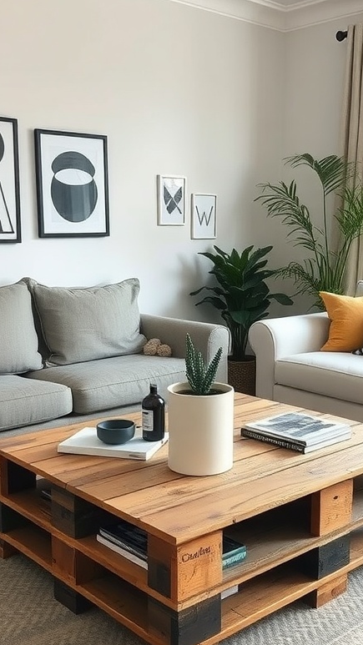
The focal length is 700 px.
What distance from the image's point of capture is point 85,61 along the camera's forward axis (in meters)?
4.01

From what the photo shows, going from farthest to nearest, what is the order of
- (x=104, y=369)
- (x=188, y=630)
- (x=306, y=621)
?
(x=104, y=369)
(x=306, y=621)
(x=188, y=630)

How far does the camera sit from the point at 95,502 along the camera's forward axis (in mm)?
1866

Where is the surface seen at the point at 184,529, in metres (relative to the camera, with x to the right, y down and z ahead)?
(0.01, 0.49, 1.67)

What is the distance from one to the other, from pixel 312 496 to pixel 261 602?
1.07ft

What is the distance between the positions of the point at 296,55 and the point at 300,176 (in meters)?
0.86

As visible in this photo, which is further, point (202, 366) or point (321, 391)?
point (321, 391)

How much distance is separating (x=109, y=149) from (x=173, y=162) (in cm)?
51

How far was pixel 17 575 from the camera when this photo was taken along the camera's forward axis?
2.30m

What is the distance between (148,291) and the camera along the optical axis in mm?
4505

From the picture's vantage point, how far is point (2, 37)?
12.0 feet

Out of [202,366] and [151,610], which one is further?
[202,366]

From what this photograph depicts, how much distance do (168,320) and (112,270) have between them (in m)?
0.57

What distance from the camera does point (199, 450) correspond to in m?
2.02

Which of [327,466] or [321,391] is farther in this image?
[321,391]

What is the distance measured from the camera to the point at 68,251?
407 centimetres

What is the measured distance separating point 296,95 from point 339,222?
44.2 inches

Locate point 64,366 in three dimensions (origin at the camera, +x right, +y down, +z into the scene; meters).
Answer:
(-0.59, 0.22, 3.57)

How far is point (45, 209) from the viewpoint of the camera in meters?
3.92

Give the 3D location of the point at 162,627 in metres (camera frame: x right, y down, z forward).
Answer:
(-0.05, 0.74, 1.71)

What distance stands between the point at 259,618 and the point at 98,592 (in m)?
0.45

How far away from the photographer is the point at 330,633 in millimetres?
1936

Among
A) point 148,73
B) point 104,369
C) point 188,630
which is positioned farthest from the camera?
point 148,73
